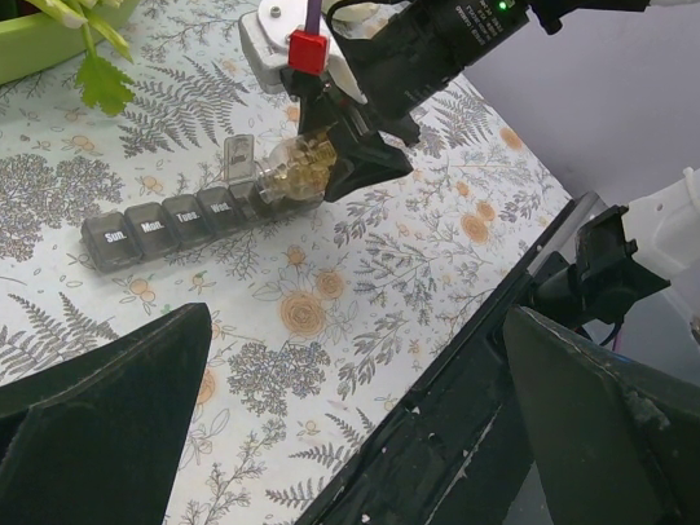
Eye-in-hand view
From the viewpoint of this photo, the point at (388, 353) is 44 cm away.
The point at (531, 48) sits 71 cm from the camera.
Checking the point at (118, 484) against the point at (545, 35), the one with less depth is the point at (118, 484).
